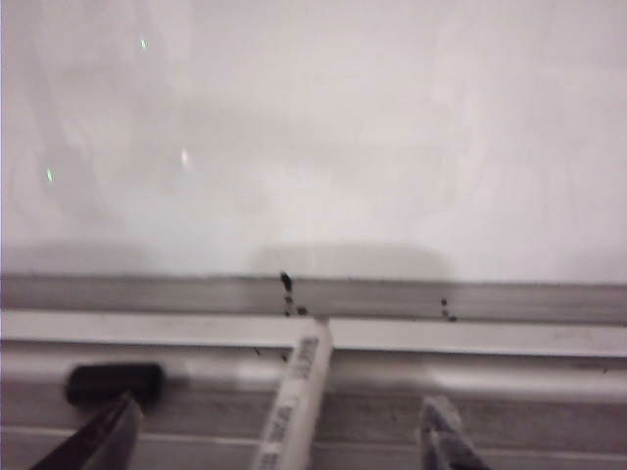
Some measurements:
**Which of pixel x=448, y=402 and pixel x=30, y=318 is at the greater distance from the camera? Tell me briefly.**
Looking at pixel x=448, y=402 and pixel x=30, y=318, the one further back is pixel x=30, y=318.

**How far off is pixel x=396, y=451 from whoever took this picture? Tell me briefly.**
Pixel x=396, y=451 sits 14.7 cm from the camera.

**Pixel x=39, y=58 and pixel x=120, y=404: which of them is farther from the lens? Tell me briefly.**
Comparing pixel x=39, y=58 with pixel x=120, y=404, the object at greater depth is pixel x=39, y=58.

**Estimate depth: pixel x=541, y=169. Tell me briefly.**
Along the camera's viewing axis, pixel x=541, y=169 is 15.1 cm out.

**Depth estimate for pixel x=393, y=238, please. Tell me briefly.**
Pixel x=393, y=238 lies at roughly 16.7 cm from the camera.

